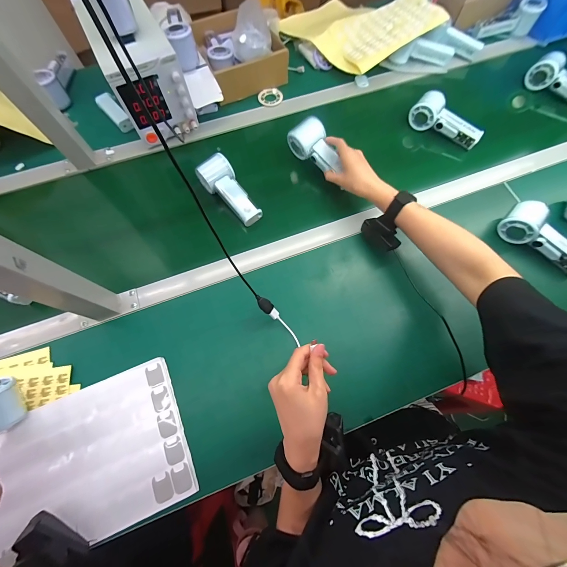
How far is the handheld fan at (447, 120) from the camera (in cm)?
56.4
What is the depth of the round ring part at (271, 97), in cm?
62.5
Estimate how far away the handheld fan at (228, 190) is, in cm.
50.2
